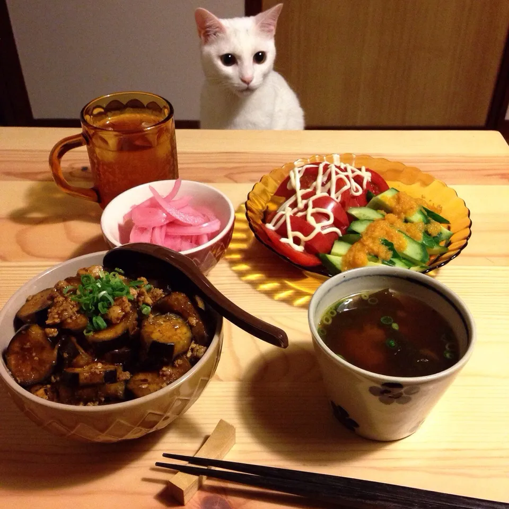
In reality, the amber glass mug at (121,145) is 0.085m wide.
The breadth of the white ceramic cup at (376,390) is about 0.109m.
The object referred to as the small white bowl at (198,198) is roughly 0.104m long.
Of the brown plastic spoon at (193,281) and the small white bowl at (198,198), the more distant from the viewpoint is the small white bowl.
